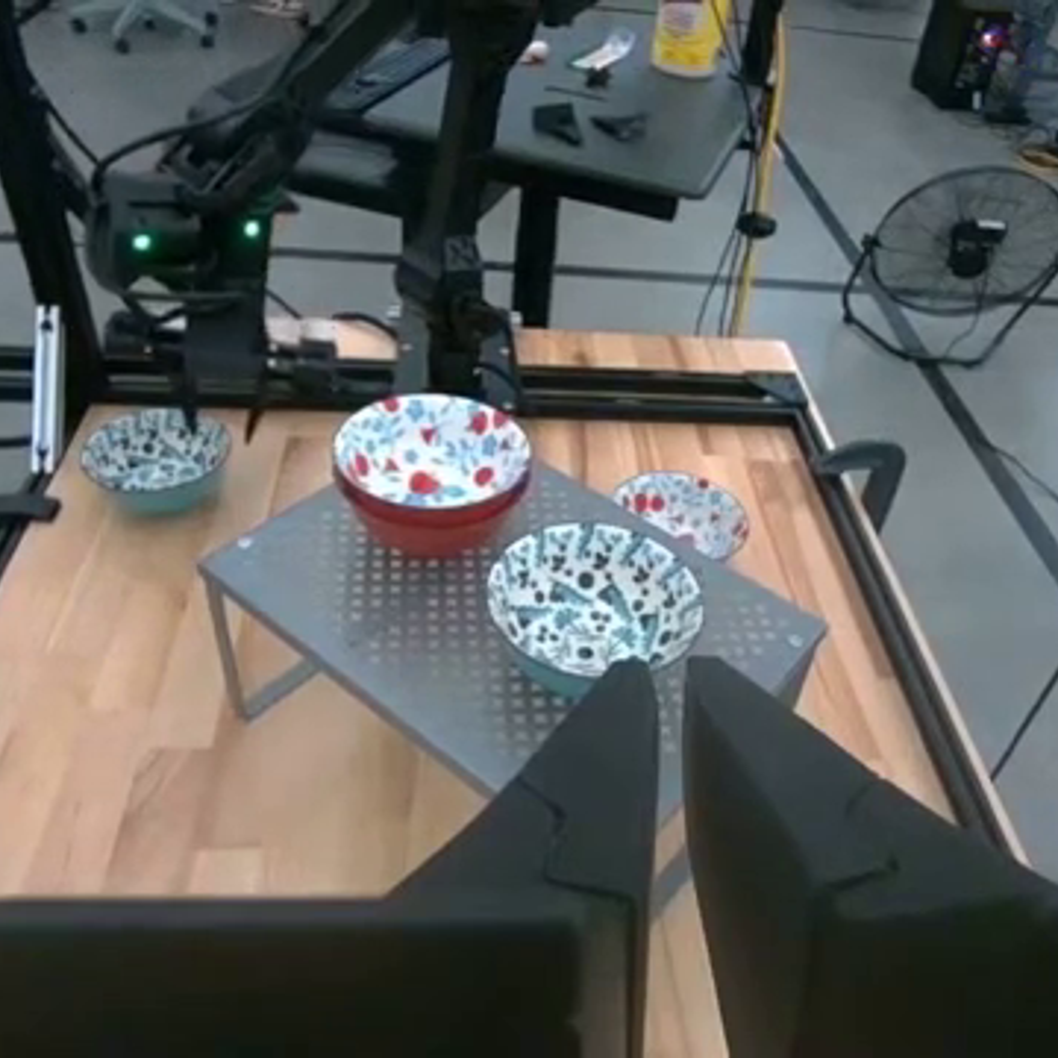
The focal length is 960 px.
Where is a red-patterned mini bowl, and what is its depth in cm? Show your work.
Pixel: (430, 451)
Opposite edges: (333, 454), (530, 454)
Apparent span = 530 - 333 = 197 px
True span ≈ 12.1 cm
Distance = focal length * true span / apparent span = 960 * 12.1 / 197 = 59.0 cm
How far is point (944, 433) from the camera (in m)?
2.61
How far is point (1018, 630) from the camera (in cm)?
205.5
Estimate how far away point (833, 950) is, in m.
0.06
